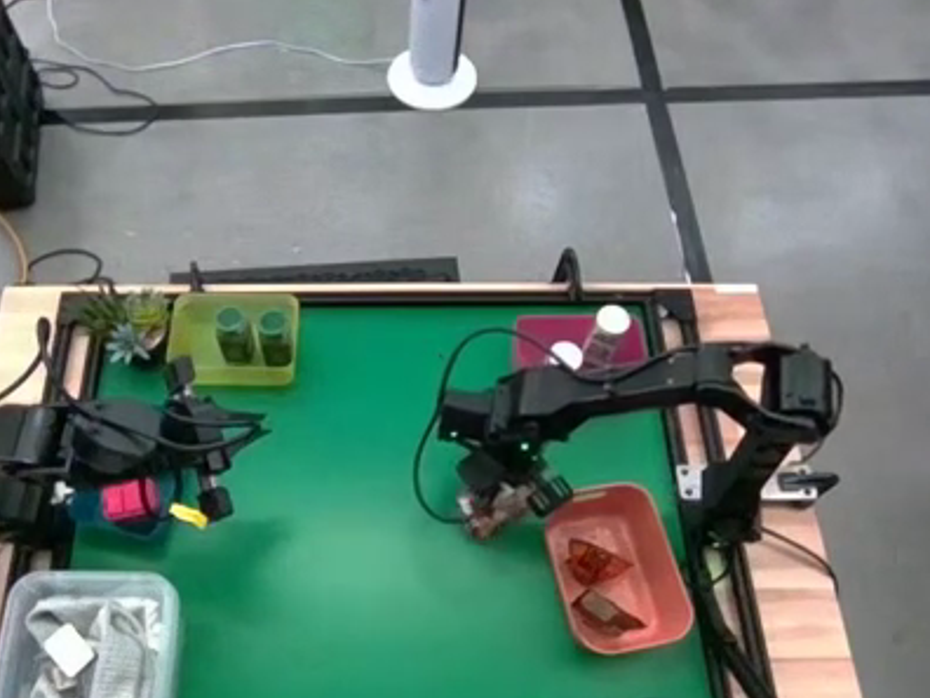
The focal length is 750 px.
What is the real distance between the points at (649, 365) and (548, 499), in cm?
26.8
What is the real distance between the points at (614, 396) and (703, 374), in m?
0.087
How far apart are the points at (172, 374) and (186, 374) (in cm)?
1.6
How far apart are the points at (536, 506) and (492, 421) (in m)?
0.164
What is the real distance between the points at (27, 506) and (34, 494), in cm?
1.7
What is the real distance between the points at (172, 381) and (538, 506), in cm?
47.4
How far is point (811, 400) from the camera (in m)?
0.674
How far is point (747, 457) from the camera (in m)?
0.800
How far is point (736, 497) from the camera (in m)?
0.884
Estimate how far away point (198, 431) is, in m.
0.740
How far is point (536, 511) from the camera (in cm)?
94.8
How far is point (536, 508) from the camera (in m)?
0.947
